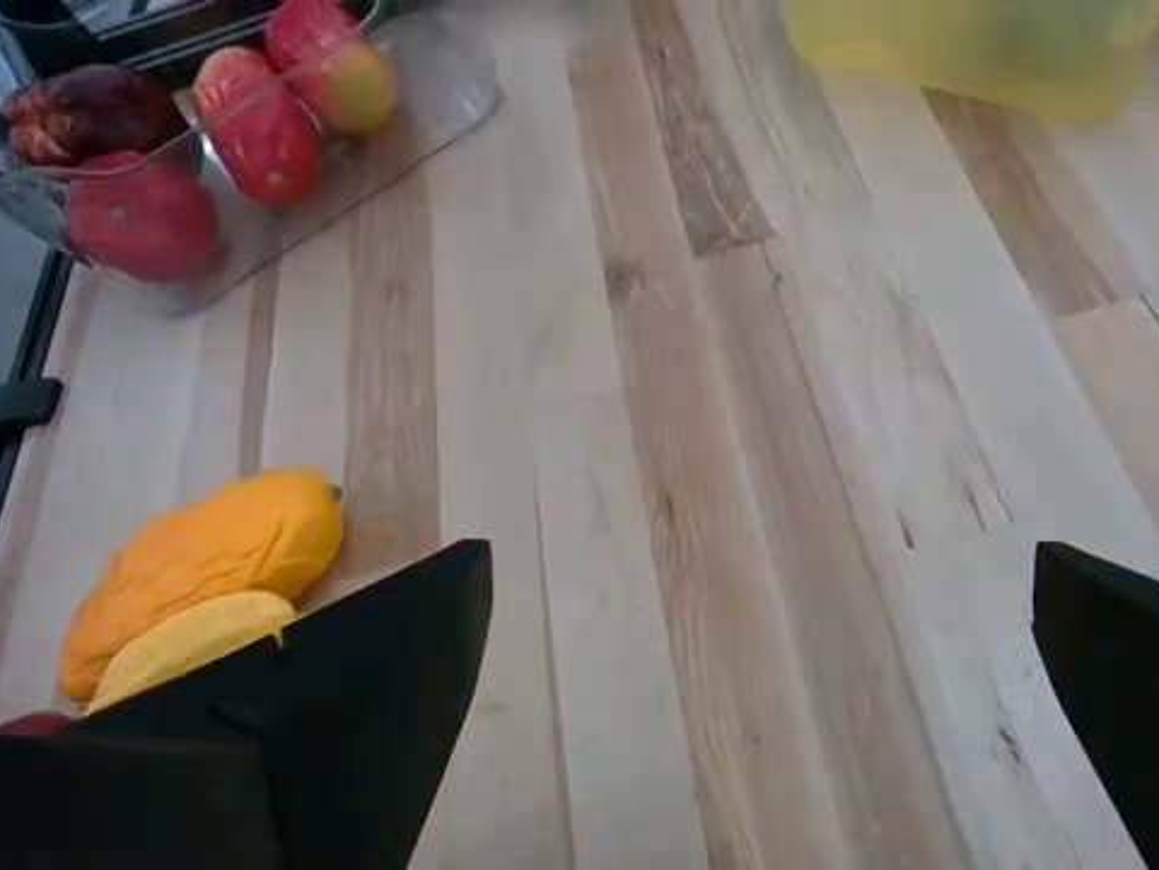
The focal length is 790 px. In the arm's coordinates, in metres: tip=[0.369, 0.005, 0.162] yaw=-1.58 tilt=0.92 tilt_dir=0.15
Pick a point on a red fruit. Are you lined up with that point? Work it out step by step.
Red fruit: at (266, 141)
Spot straight below the gripper: (834, 765)
Error right in the picture ≈ -0.265 m
Error up in the picture ≈ 0.309 m
Picture right, in the arm's axes = (cos(yaw), sin(yaw)) = (cos(-1.58), sin(-1.58)) = (-0.009, -1.000)
Picture up, in the arm's axes = (-sin(yaw), cos(yaw)) = (1.000, -0.009)
Move = error right · picture right + error up · picture up = -0.265 · (-0.009, -1.000) + 0.309 · (1.000, -0.009) = (0.311, 0.262) m
Goal = tip + move = (0.369, 0.005) + (0.311, 0.262) = (0.680, 0.267) m
Distance to move = √(0.311² + 0.262²) = 0.407 m
Lined up (within 0.02 m)? 0.407 ≥ 0.02, so no
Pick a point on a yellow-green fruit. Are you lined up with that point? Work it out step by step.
Yellow-green fruit: at (240, 617)
Spot straight below the gripper: (834, 765)
Error right in the picture ≈ -0.202 m
Error up in the picture ≈ 0.049 m
Picture right, in the arm's axes = (cos(yaw), sin(yaw)) = (cos(-1.58), sin(-1.58)) = (-0.009, -1.000)
Picture up, in the arm's axes = (-sin(yaw), cos(yaw)) = (1.000, -0.009)
Move = error right · picture right + error up · picture up = -0.202 · (-0.009, -1.000) + 0.049 · (1.000, -0.009) = (0.051, 0.202) m
Goal = tip + move = (0.369, 0.005) + (0.051, 0.202) = (0.420, 0.207) m
Distance to move = √(0.051² + 0.202²) = 0.208 m
Lined up (within 0.02 m)? 0.208 ≥ 0.02, so no
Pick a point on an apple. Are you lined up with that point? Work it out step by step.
Apple: at (336, 68)
Spot straight below the gripper: (834, 765)
Error right in the picture ≈ -0.231 m
Error up in the picture ≈ 0.352 m
Picture right, in the arm's axes = (cos(yaw), sin(yaw)) = (cos(-1.58), sin(-1.58)) = (-0.009, -1.000)
Picture up, in the arm's axes = (-sin(yaw), cos(yaw)) = (1.000, -0.009)
Move = error right · picture right + error up · picture up = -0.231 · (-0.009, -1.000) + 0.352 · (1.000, -0.009) = (0.354, 0.228) m
Goal = tip + move = (0.369, 0.005) + (0.354, 0.228) = (0.723, 0.233) m
Distance to move = √(0.354² + 0.228²) = 0.421 m
Lined up (within 0.02 m)? 0.421 ≥ 0.02, so no
